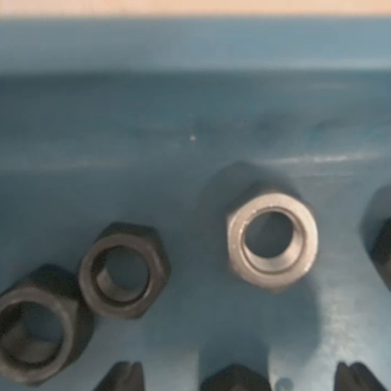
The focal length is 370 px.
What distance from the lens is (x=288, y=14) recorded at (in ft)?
0.305

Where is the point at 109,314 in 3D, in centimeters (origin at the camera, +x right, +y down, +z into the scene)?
(-2.1, 2.7, 9.8)

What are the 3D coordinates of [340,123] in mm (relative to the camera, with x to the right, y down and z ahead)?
(39, -18, 94)

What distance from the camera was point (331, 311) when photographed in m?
0.105

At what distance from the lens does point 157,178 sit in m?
0.099

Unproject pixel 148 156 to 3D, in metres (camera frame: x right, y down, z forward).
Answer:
(-0.012, -0.010, 0.098)

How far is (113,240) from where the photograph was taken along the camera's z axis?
94mm

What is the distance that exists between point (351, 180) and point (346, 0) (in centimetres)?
4.6

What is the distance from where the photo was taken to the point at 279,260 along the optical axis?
0.325 feet

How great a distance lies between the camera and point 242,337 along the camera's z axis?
0.350ft

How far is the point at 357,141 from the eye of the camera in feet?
0.314

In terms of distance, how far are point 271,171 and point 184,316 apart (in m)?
0.045

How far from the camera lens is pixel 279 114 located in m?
0.094

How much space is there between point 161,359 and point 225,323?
2.0 cm

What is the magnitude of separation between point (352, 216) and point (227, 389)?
55 mm

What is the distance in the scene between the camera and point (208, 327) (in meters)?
0.106

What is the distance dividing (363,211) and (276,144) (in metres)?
0.030

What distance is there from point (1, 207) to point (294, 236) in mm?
77
